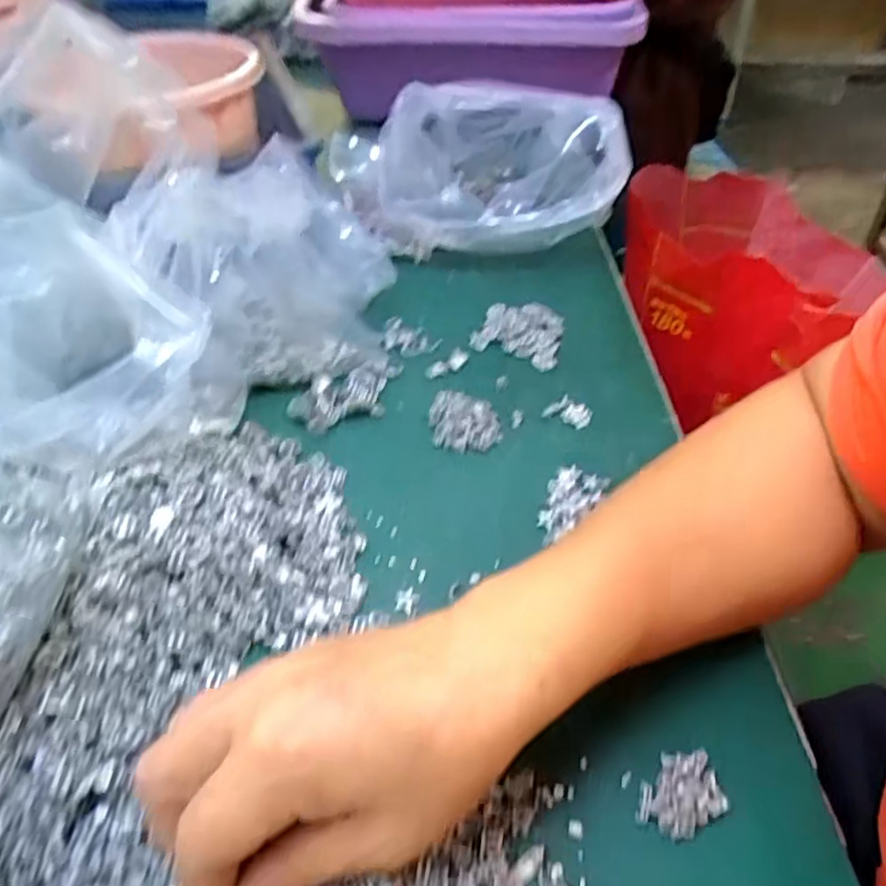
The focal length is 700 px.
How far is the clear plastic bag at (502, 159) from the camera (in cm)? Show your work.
Endpoints: (375, 168), (631, 168)
Real size ≈ 17.3 cm
Apparent size = 631 − 375 = 256 px
Distance from the camera = focal length × real size / apparent size = 700 × 17.3 / 256 = 47.3 cm
